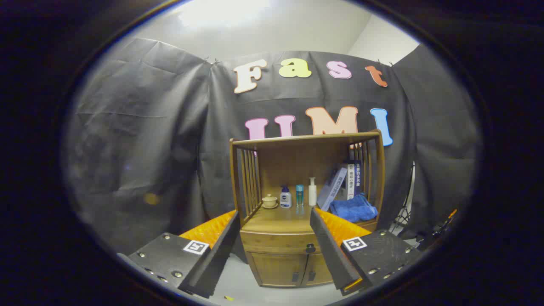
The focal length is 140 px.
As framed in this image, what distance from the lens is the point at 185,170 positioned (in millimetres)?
751

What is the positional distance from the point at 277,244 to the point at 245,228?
0.163 m

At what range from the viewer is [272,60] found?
89.9cm

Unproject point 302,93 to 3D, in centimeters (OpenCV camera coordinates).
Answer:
(19.4, -52.2, 86.4)

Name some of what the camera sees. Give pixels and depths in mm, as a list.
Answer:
- tall white pump bottle (312, 192): 759 mm
- blue cap (285, 189): 779 mm
- small lidded cup (269, 201): 758 mm
- folded blue towel (353, 209): 456 mm

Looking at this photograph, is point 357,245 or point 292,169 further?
point 292,169

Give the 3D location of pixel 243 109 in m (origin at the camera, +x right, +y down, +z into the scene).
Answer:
(-0.223, -0.398, 0.917)

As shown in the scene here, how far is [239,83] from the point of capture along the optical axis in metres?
0.928

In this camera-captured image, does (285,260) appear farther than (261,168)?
No

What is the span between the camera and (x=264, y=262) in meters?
0.505

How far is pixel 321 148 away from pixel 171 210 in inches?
40.24

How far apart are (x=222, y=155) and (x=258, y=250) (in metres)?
0.684

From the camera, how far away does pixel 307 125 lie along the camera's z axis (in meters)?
0.867

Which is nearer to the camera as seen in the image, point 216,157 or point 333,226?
point 333,226

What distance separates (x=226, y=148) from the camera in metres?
0.879

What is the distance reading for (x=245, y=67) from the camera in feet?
3.056

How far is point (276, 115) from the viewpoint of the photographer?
89.1 cm

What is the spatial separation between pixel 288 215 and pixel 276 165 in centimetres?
35.3
